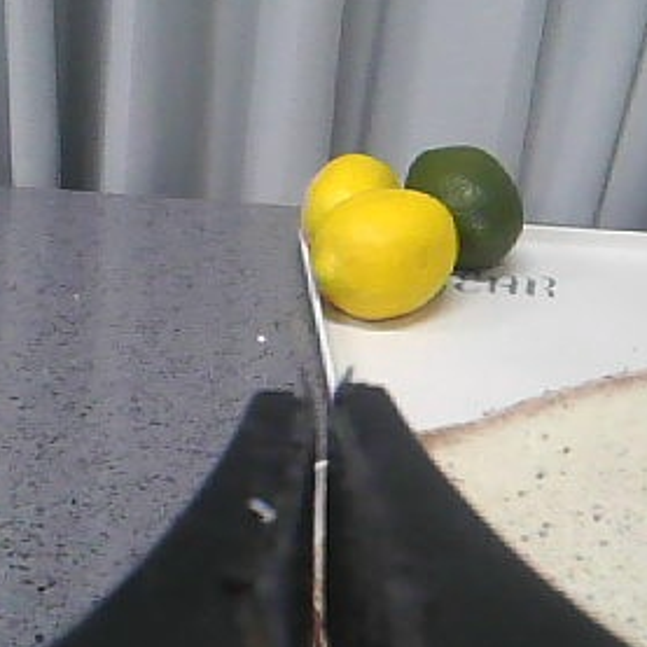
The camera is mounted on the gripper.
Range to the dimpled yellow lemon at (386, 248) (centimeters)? Approximately 54.4 cm.
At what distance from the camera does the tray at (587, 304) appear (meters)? Approximately 0.616 m.
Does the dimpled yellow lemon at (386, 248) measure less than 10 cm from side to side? Yes.
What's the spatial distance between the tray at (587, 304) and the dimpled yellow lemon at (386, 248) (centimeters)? Approximately 13.8 cm.
